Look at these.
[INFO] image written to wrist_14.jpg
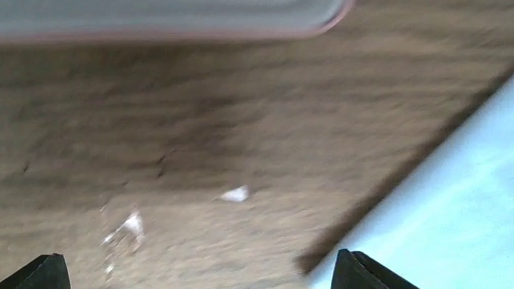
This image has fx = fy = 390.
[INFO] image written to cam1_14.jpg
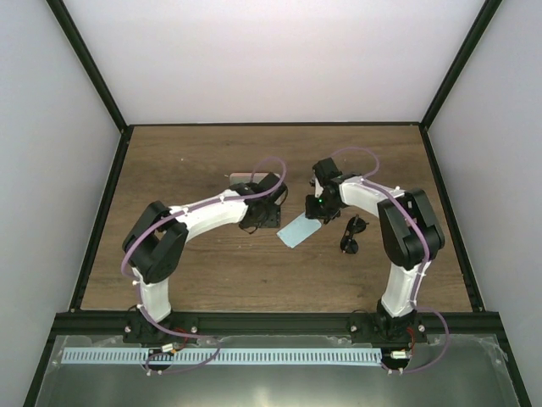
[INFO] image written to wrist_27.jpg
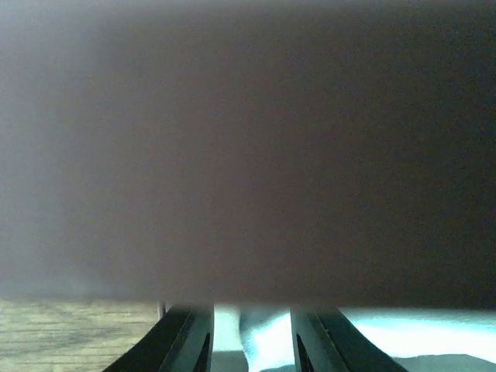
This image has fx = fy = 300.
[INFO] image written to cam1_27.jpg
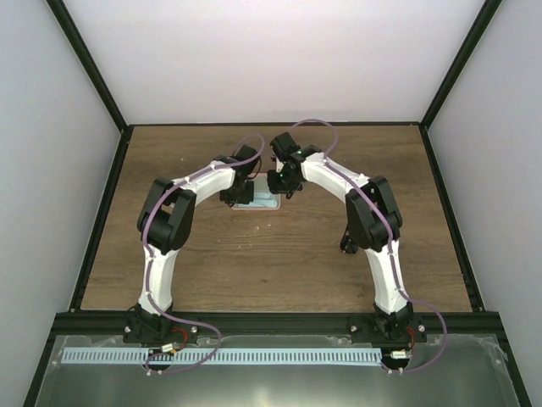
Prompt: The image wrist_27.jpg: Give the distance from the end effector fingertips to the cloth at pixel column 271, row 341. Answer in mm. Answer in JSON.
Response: {"value_mm": 19}

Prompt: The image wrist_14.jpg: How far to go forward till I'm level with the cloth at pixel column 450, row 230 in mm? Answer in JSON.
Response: {"value_mm": 46}

